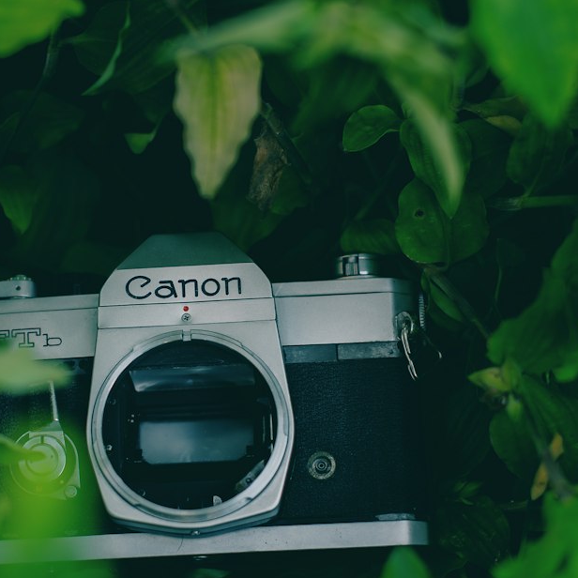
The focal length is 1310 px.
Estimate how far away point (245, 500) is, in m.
0.400
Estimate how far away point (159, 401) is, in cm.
41.7
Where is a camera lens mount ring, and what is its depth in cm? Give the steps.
Pixel: (204, 512)
Edges: (88, 434), (290, 451)
Apparent size = sqrt((290 - 88)^2 + (451 - 434)^2) = 203 px
Physical size: about 6.2 cm
Depth = focal length * physical size / apparent size = 1310 * 6.2 / 203 = 40.0 cm
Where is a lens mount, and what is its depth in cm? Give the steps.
Pixel: (190, 432)
Edges: (171, 331), (210, 529)
Apparent size = sqrt((210 - 171)^2 + (529 - 331)^2) = 202 px
Physical size: about 6.4 cm
Depth = focal length * physical size / apparent size = 1310 * 6.4 / 202 = 41.5 cm
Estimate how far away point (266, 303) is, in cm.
41.2
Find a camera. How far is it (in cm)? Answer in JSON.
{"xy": [210, 406], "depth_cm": 41.7}
